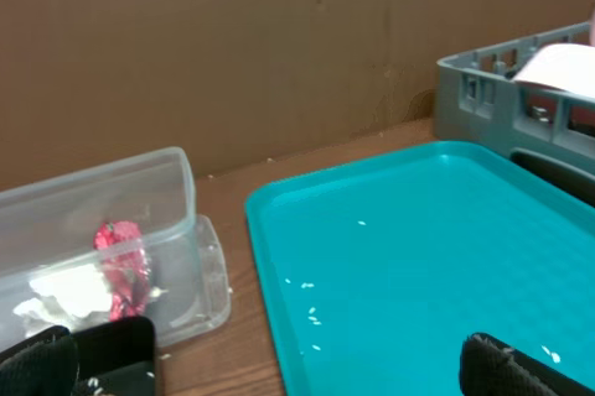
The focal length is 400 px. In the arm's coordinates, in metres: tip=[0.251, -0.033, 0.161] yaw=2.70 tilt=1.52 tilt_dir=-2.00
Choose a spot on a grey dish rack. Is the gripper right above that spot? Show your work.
Grey dish rack: at (586, 141)
Spot straight below the gripper: below the picture
Gap right in the picture ≈ 0.277 m
Gap up in the picture ≈ 0.282 m
Picture right, in the arm's axes = (cos(yaw), sin(yaw)) = (cos(2.70), sin(2.70)) = (-0.904, 0.427)
Picture up, in the arm's axes = (-sin(yaw), cos(yaw)) = (-0.427, -0.904)
Move = gap right × picture right + gap up × picture up = 0.277 × (-0.904, 0.427) + 0.282 × (-0.427, -0.904) = (-0.371, -0.137) m
Target = tip + move = (0.251, -0.033) + (-0.371, -0.137) = (-0.120, -0.170) m
Length of the move = √((-0.371)² + (-0.137)²) = 0.395 m
Lined up (within 0.02 m)? 0.395 ≥ 0.02, so no
